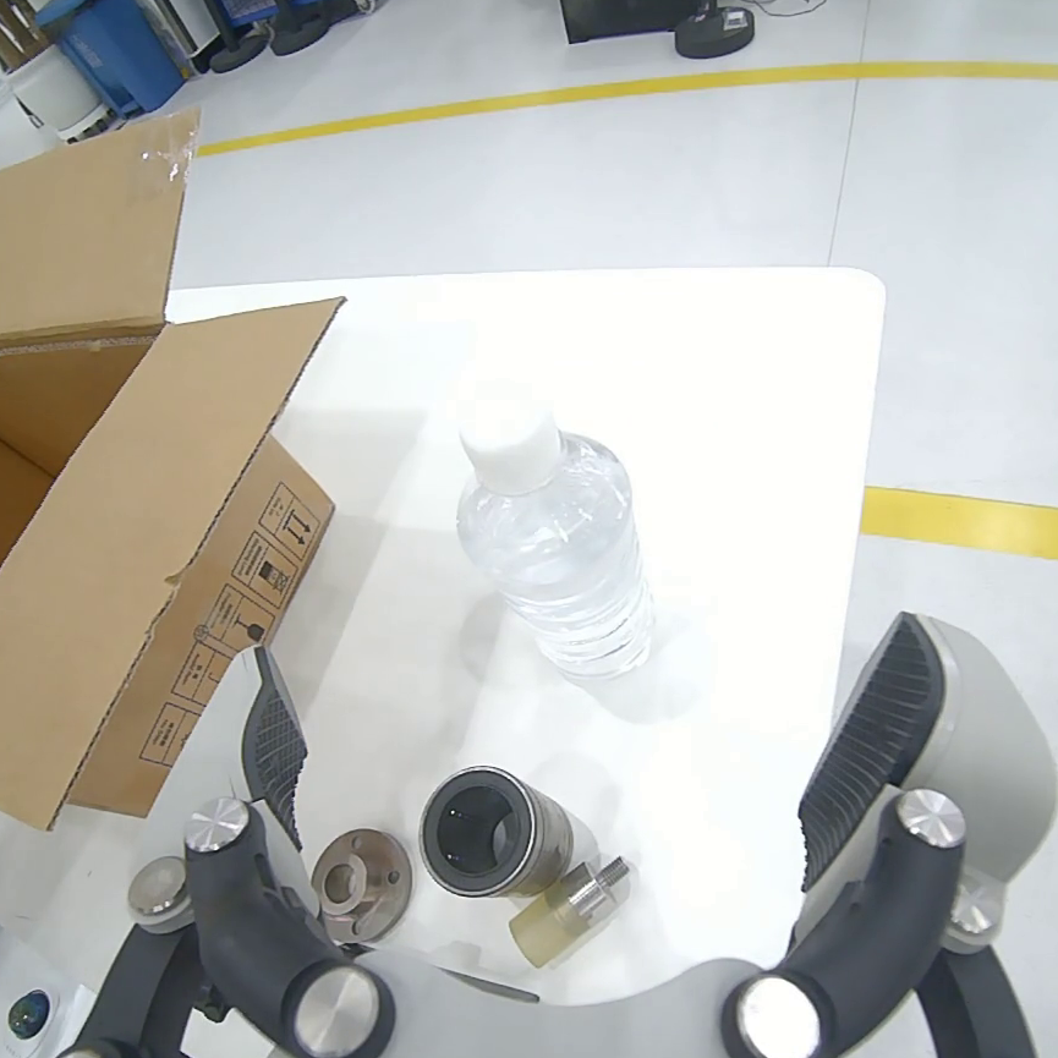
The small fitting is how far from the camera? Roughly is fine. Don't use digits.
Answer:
Twenty-six centimetres.
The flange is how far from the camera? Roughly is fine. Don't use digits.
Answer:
Twenty-nine centimetres.
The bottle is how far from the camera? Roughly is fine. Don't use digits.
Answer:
Twenty-one centimetres.
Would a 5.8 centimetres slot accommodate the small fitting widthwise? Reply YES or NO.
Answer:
YES.
